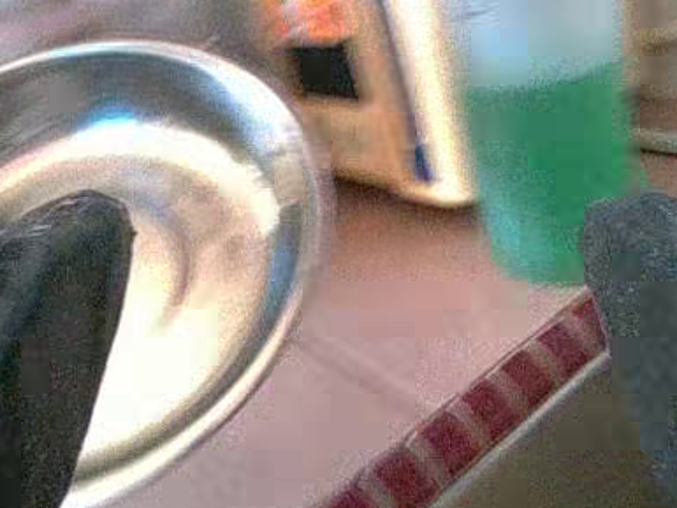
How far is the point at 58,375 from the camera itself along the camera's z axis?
2.90 inches

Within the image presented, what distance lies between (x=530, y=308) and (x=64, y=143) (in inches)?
6.94

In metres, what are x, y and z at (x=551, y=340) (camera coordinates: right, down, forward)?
(0.075, 0.030, 0.258)

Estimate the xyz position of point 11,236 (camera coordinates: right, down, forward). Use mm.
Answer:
(-37, -2, 78)

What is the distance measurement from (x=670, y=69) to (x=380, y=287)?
0.667ft

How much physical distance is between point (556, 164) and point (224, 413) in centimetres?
15.4

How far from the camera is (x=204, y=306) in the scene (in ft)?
0.597

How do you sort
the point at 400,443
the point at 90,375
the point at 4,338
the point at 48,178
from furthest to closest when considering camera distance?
1. the point at 400,443
2. the point at 48,178
3. the point at 90,375
4. the point at 4,338

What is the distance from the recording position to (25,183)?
0.659ft

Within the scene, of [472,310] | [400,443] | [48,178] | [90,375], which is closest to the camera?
[90,375]

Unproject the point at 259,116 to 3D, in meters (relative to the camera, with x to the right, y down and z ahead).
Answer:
(-0.022, -0.037, 0.188)

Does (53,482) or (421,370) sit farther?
(421,370)

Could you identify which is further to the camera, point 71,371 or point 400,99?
point 400,99

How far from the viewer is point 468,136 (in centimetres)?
26.1

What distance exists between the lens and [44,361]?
0.230 ft

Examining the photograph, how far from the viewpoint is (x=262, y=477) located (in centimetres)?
23.7

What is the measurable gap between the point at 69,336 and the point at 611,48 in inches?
8.97

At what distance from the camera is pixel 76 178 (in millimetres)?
191

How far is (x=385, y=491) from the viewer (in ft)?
0.728

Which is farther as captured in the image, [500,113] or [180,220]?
[500,113]

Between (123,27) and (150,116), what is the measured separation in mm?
169

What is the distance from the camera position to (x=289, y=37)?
32.6cm

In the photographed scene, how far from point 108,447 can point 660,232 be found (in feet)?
0.398
